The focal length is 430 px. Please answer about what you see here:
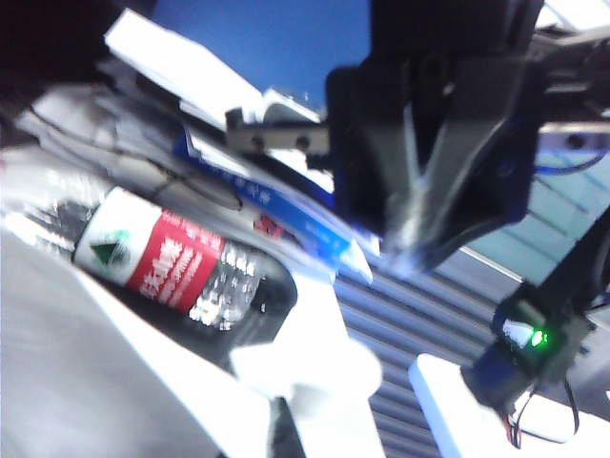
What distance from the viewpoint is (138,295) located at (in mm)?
329

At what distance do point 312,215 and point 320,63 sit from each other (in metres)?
0.271

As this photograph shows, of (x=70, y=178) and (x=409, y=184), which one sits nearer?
(x=409, y=184)

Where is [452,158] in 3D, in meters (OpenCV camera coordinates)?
(0.038, -0.020, 0.119)

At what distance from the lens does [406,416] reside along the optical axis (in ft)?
3.817

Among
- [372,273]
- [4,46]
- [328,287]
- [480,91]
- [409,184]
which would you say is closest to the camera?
[409,184]

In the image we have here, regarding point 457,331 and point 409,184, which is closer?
point 409,184

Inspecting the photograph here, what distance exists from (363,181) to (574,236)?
3.113 feet

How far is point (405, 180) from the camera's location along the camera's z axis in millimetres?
116

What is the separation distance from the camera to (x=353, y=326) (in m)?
0.998

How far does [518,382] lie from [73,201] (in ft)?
1.495

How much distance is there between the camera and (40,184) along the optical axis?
32.7 cm

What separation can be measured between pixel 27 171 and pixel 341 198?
281 millimetres

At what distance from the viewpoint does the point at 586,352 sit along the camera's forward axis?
110.7 cm

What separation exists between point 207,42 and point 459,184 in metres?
0.607

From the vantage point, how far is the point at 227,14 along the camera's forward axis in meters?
0.611

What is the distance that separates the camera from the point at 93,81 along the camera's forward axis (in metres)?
0.545

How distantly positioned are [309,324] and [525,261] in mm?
709

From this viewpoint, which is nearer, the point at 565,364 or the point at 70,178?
the point at 70,178

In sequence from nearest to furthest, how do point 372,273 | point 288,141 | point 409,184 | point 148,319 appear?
point 409,184 < point 288,141 < point 148,319 < point 372,273

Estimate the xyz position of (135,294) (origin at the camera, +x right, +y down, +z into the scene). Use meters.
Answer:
(-0.134, 0.048, 0.328)

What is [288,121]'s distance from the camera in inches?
7.44

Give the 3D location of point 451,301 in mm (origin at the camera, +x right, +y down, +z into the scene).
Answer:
(316, 164, 991)
